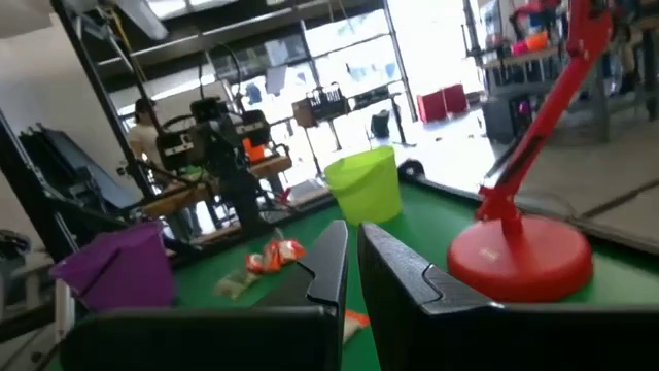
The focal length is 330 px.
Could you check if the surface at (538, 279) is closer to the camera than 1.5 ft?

Yes

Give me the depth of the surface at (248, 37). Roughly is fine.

Around 15 ft

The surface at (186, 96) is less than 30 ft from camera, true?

Yes

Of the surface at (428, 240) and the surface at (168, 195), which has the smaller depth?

The surface at (428, 240)

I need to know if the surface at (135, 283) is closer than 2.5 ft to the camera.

Yes

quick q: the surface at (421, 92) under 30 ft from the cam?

Yes

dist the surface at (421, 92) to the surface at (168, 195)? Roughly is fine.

Around 14 ft

